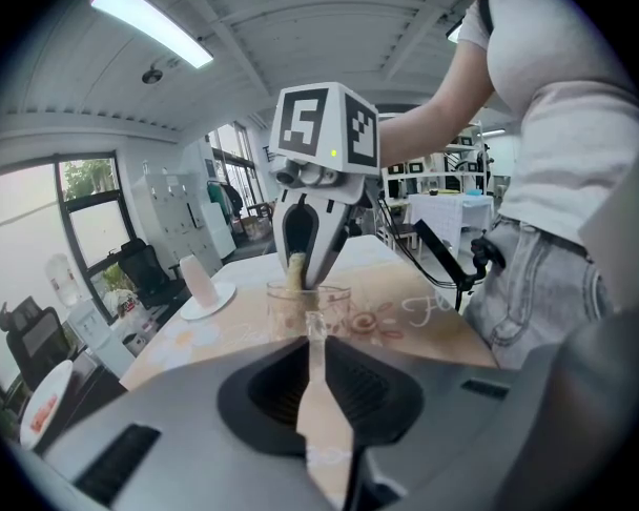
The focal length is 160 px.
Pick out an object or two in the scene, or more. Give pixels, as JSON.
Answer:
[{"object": "clear glass cup", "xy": [308, 306]}]

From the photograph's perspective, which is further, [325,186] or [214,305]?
[214,305]

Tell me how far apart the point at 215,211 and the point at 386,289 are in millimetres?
3014

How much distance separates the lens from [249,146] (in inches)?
167.86

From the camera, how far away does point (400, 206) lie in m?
2.164

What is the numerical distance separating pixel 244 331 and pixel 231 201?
3.431m

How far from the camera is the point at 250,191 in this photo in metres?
4.440

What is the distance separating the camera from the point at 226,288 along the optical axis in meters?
0.384

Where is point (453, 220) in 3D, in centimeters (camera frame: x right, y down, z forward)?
(130.7, -34.9, 126.8)

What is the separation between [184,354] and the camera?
0.196m

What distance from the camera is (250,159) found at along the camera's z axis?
4.455 meters

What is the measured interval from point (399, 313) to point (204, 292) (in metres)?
0.410

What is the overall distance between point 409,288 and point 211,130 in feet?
11.330

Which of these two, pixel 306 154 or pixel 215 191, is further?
pixel 215 191

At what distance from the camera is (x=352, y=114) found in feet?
0.299

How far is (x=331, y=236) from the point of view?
14.9cm

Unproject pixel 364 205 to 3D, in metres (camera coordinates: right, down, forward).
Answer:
(0.049, -0.055, 0.167)

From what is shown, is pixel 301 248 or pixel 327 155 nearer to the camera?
pixel 327 155
